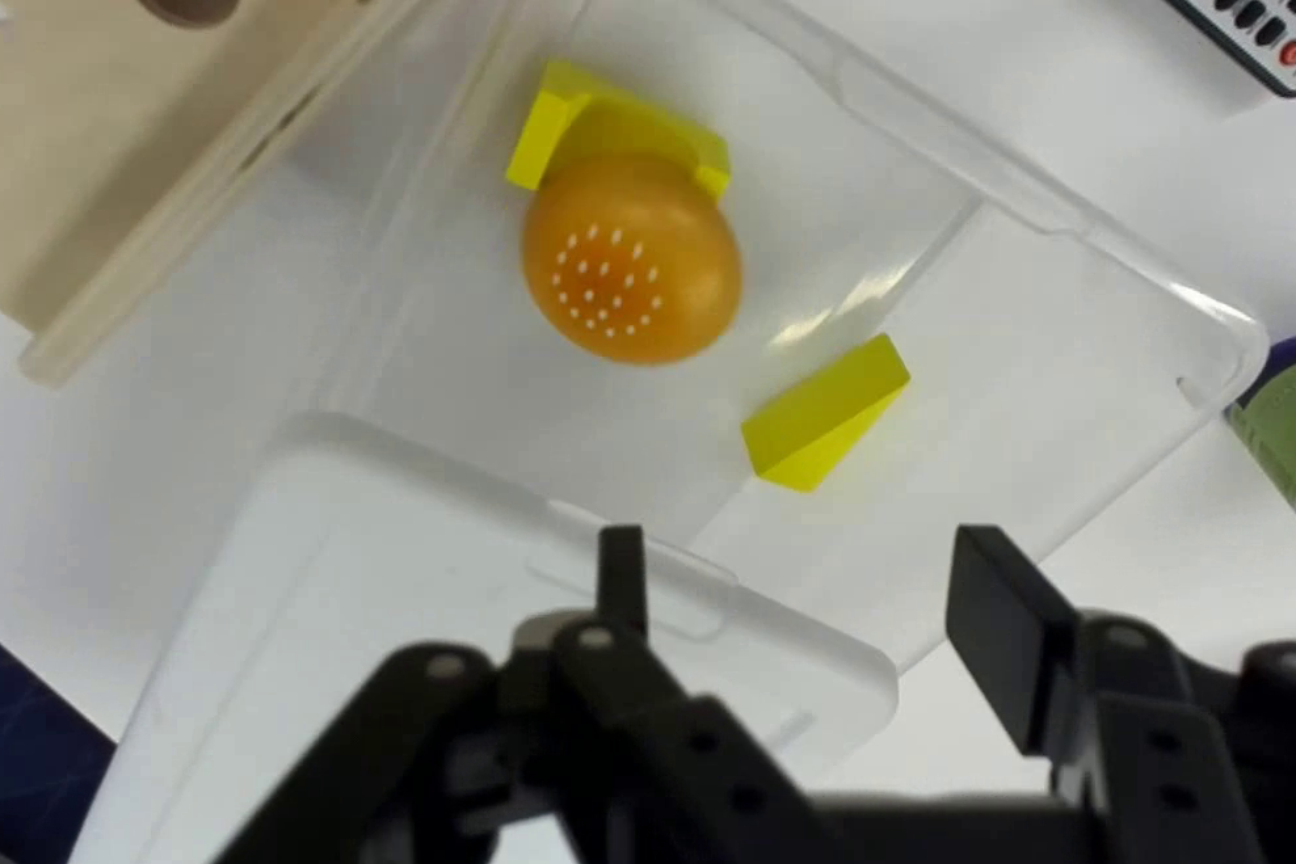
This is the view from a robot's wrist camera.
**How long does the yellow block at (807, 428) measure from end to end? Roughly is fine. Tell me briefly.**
68 millimetres end to end.

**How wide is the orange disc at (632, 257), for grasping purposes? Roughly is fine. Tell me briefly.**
68 millimetres

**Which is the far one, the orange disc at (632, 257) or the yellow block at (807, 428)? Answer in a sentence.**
The more distant is the yellow block.

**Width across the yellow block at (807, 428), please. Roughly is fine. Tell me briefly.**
Around 30 millimetres across.

